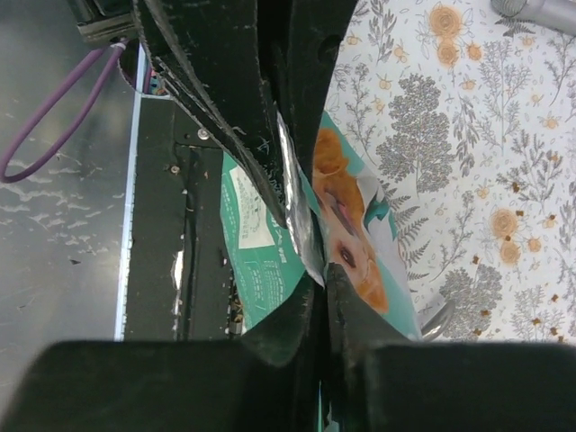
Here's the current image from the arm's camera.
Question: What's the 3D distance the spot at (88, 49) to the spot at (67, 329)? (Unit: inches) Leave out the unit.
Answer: 12.7

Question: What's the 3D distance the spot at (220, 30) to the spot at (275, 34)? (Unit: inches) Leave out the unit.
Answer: 0.7

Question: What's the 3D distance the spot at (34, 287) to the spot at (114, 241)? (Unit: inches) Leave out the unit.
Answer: 3.9

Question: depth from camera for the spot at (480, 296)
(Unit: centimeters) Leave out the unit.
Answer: 49.9

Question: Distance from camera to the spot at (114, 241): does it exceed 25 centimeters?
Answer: Yes.

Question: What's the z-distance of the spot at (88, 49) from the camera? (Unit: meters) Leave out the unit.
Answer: 0.473

